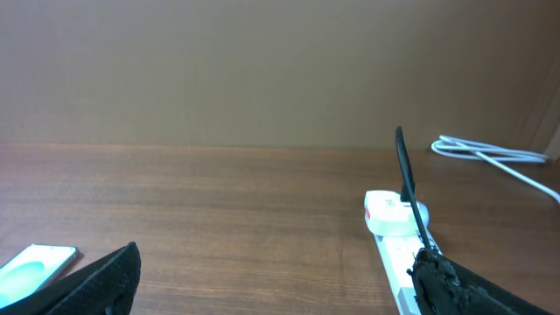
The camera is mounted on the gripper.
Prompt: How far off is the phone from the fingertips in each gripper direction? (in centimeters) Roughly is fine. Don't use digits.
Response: Twenty-eight centimetres left, seventeen centimetres down and sixteen centimetres forward.

